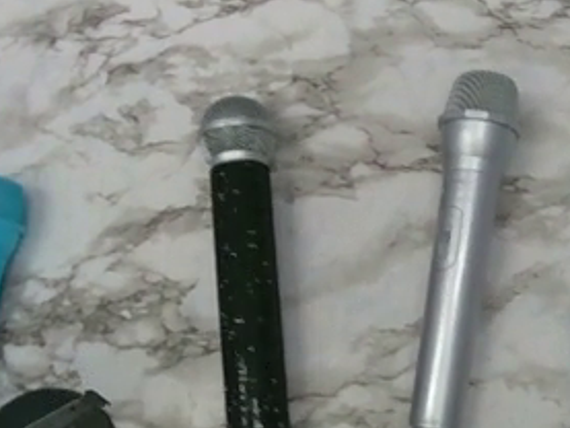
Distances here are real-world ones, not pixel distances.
| range the spot at (66, 245) to the spot at (449, 66) | 30 centimetres |
| range the spot at (60, 396) to the spot at (233, 381) | 14 centimetres |
| range the spot at (91, 68) to the spot at (499, 31) | 30 centimetres |
| range to the spot at (373, 315) | 50 centimetres |
| more distant of the spot at (66, 245) / the spot at (233, 381) | the spot at (66, 245) |
